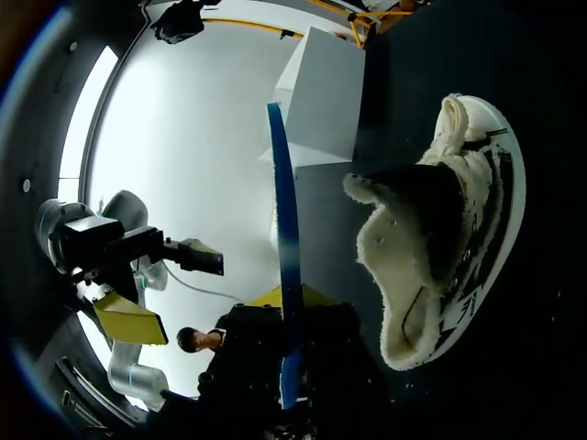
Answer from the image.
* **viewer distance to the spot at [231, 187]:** 141.5 cm.
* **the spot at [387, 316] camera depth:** 15.4 cm.
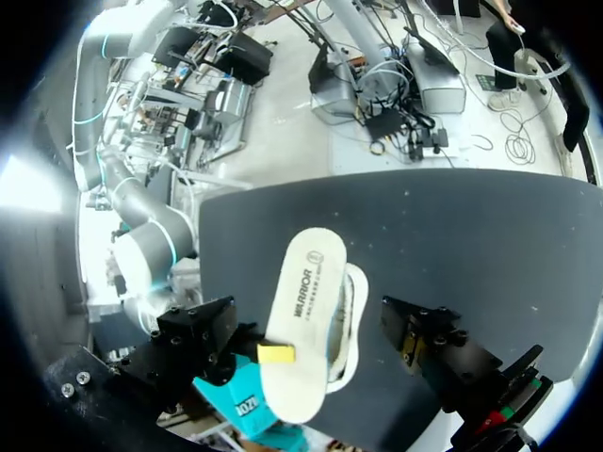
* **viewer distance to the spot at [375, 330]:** 29.7 cm.
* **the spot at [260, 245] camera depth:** 45.8 cm.
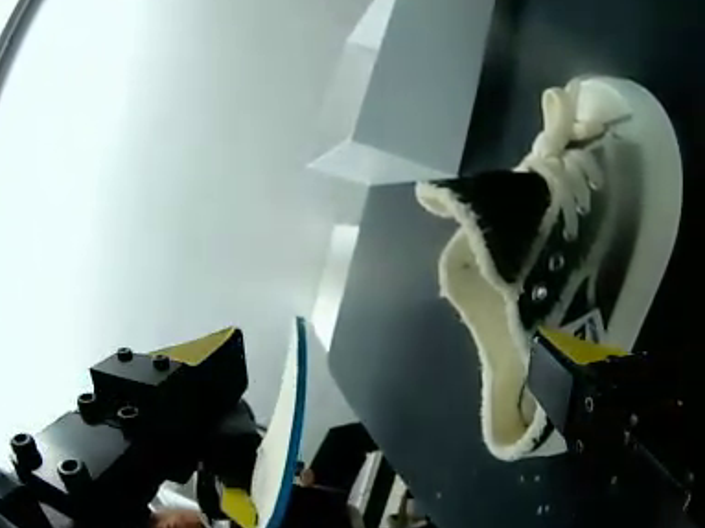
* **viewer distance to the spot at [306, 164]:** 158.0 cm.
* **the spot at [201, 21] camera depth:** 136.4 cm.
